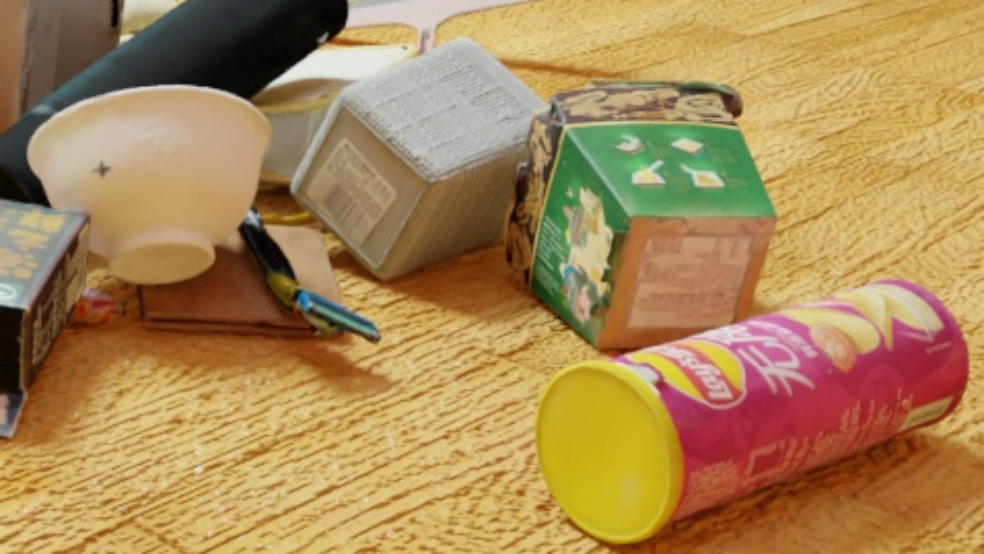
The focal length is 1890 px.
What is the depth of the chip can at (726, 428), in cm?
79.6
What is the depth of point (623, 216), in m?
0.900
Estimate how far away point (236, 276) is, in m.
0.936
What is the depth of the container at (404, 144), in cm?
101.1
